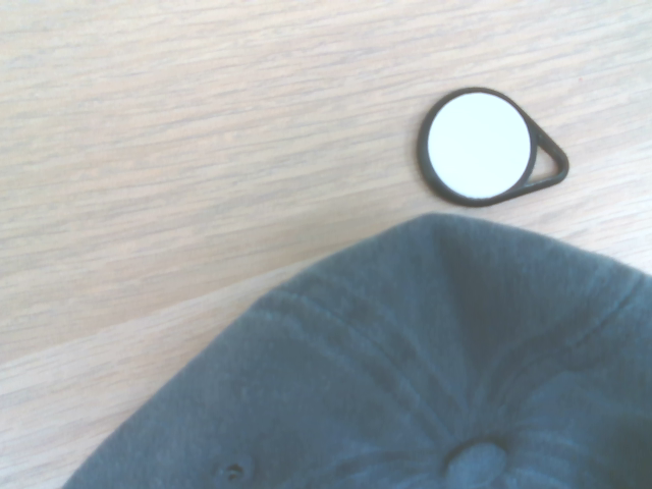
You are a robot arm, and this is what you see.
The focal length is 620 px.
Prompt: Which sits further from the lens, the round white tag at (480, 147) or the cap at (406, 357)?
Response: round white tag

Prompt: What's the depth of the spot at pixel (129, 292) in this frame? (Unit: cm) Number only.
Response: 16.9

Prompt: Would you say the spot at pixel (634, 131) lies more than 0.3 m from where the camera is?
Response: No

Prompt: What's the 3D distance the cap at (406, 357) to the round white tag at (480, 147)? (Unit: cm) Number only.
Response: 7.4

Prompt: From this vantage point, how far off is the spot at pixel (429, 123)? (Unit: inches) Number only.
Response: 6.9

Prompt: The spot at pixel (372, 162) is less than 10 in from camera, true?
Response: Yes

